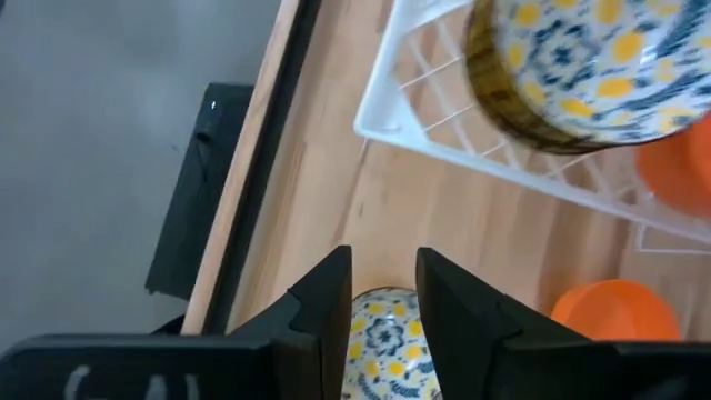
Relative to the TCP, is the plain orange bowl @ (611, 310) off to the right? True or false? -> True
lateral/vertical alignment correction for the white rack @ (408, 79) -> Right: 4.5 cm, up: 4.9 cm
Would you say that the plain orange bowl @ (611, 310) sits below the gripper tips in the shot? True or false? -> True
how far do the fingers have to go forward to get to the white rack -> 33.7 cm
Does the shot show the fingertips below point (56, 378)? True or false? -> False
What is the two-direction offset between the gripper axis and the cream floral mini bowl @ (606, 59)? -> Right: 11.8 cm, up: 6.3 cm
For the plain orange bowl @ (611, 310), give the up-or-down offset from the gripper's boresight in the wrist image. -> Down: 19.0 cm
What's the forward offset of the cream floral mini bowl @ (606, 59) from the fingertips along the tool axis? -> 10.3 cm
